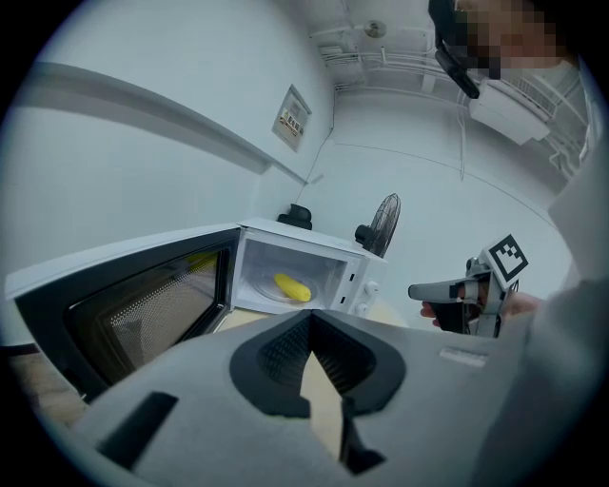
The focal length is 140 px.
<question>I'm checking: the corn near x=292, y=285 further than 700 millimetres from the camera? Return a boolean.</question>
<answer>False</answer>
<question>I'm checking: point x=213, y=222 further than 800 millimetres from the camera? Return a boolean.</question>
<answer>True</answer>
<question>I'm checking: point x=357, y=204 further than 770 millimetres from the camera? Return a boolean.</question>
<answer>True</answer>
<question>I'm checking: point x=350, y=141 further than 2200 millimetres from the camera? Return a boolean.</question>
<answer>False</answer>
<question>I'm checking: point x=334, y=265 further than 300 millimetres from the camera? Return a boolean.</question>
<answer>True</answer>
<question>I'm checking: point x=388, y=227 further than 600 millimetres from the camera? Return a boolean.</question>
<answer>True</answer>
